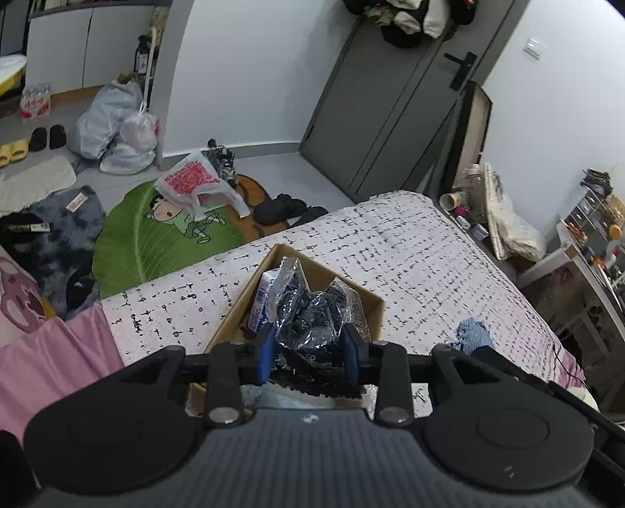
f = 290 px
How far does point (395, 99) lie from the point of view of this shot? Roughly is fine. Approx. 123 centimetres.
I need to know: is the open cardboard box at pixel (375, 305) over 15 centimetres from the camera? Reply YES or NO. YES.
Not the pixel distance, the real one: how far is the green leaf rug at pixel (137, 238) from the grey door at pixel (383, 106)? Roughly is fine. Approx. 126 centimetres.
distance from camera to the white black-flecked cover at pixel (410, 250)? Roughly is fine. Approx. 60 centimetres.
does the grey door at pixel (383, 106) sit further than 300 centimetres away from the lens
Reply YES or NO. NO.
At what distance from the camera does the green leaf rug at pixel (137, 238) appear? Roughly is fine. Approx. 88 centimetres.
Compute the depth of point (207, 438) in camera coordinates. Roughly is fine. Approx. 5 centimetres.
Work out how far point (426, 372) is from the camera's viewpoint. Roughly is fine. Approx. 9 centimetres.
